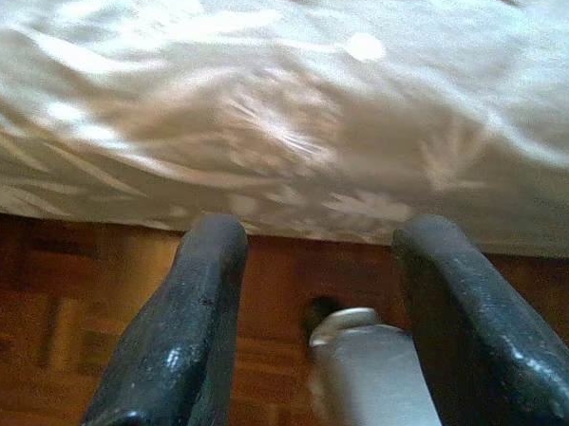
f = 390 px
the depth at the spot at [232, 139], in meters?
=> around 0.279 m
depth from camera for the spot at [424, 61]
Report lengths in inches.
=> around 9.8 in
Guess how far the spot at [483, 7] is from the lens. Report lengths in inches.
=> around 9.9 in
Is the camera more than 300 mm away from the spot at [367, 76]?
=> no
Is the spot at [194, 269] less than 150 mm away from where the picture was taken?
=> yes
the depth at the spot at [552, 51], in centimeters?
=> around 24.3 cm
